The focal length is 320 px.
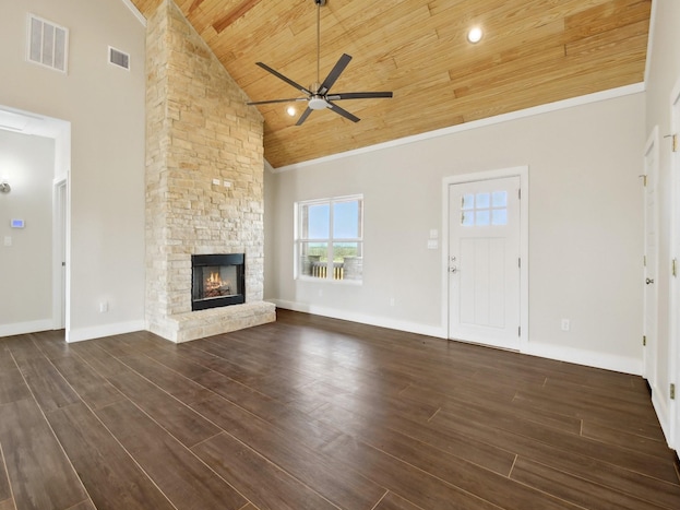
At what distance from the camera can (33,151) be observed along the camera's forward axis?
463cm

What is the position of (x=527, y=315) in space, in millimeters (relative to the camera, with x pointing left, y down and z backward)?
(-2199, 702, -3791)

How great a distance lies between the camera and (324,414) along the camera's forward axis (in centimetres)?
242

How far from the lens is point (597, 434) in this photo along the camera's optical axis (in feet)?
7.15

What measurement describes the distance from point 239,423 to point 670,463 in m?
2.66

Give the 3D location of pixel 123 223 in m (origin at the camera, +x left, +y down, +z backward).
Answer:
(3.06, -0.45, -4.59)

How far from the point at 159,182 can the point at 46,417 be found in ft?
10.2

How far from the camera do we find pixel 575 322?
3500 millimetres

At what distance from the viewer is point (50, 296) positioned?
4768 mm

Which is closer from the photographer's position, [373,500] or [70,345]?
[373,500]

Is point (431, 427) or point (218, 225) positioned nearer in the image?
point (431, 427)

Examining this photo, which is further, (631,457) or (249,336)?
(249,336)

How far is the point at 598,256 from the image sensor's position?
3.37 m

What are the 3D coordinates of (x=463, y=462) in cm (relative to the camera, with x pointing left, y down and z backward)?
(-72, 121, -189)

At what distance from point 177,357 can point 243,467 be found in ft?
7.21

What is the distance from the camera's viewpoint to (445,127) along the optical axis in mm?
4363

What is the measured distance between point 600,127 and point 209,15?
4981mm

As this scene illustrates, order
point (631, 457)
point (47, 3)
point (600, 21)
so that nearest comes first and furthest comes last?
1. point (631, 457)
2. point (600, 21)
3. point (47, 3)

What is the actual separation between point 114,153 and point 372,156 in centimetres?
374

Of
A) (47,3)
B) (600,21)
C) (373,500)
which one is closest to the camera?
(373,500)

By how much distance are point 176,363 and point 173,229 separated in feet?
6.18

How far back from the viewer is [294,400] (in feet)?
8.69

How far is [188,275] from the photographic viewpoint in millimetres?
4622
